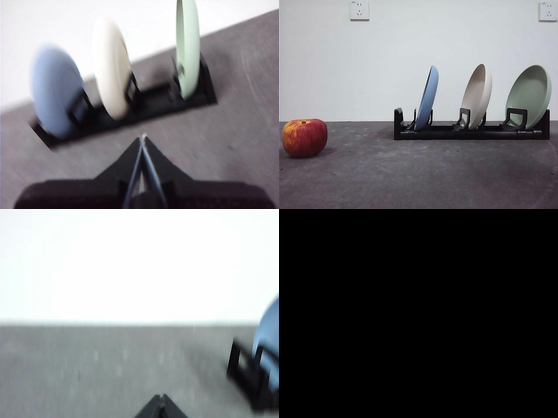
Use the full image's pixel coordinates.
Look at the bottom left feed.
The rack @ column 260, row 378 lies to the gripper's right.
